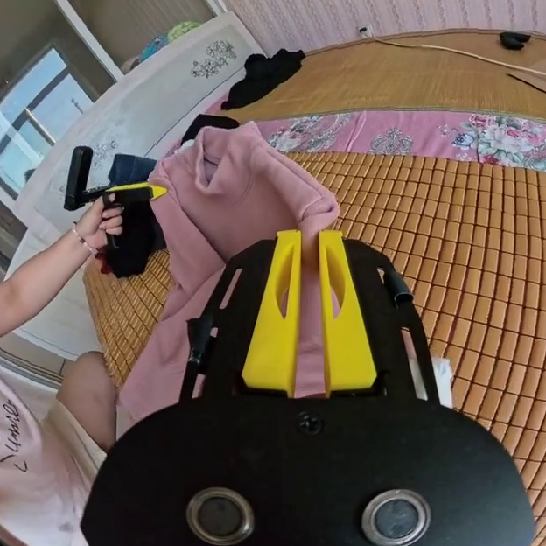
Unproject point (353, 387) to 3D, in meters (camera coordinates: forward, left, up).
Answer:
(0.060, -0.020, -0.031)

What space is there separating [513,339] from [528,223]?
0.611ft

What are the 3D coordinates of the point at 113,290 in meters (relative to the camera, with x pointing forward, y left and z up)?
(0.800, 0.577, -0.082)

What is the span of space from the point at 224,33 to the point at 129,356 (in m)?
1.790

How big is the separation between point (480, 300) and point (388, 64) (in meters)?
0.910

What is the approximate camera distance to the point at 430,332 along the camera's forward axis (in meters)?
0.278

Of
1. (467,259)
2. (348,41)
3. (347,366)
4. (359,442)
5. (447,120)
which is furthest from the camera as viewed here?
(348,41)

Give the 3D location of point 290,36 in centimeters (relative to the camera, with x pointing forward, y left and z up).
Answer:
(106.4, -4.7, 146.1)

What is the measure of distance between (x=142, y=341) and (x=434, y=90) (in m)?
1.038

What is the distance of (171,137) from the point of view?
1.184 metres

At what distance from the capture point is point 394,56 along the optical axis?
0.627m

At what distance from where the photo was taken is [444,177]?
0.352 metres

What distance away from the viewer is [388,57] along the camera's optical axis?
64.6 centimetres

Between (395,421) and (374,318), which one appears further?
(374,318)

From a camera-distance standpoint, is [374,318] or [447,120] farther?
[447,120]

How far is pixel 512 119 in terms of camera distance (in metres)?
0.294

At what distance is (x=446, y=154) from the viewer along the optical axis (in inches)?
14.36

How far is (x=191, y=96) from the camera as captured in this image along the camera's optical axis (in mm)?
1153

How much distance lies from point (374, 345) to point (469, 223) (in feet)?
1.216

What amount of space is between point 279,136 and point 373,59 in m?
0.571

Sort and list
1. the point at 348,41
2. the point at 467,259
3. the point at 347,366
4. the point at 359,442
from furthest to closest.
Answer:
the point at 348,41
the point at 467,259
the point at 347,366
the point at 359,442

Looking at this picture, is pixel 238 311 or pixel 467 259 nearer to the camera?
pixel 238 311

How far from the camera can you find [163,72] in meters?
1.011
